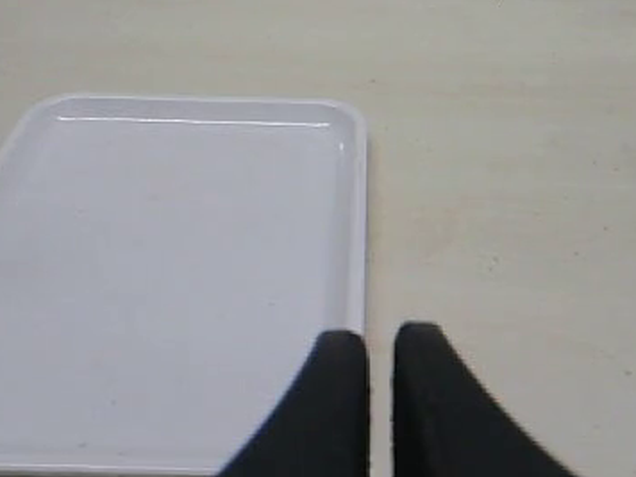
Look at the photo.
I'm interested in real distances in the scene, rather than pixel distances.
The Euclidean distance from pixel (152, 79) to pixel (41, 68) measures 7.5 centimetres.
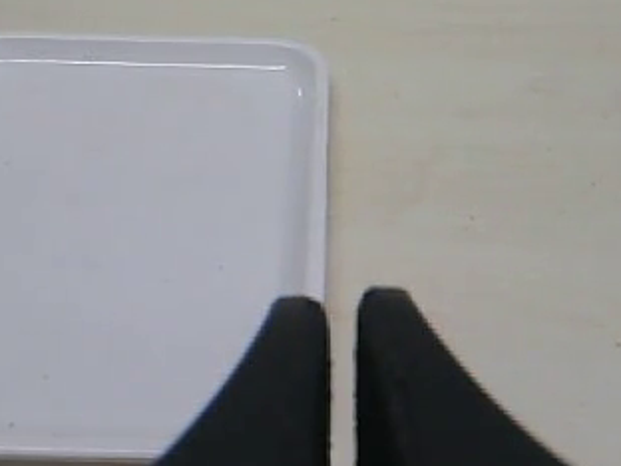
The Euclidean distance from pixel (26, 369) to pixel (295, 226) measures 12.5 centimetres.
